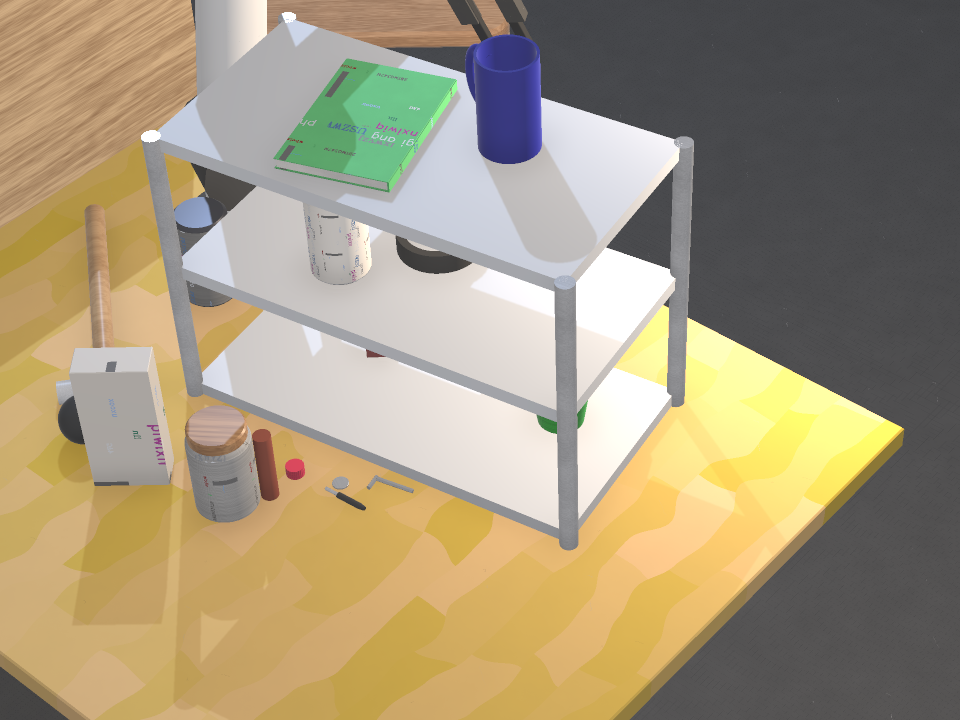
Q1. Let me know the depth of the box located at (122, 415). Measure in m.
A1. 2.26 metres

Q2. What is the distance between the camera and the cap located at (295, 469), in m?
A2. 2.33 metres

Q3. distance from camera to the hex key located at (389, 483), in m?
A3. 2.32 metres

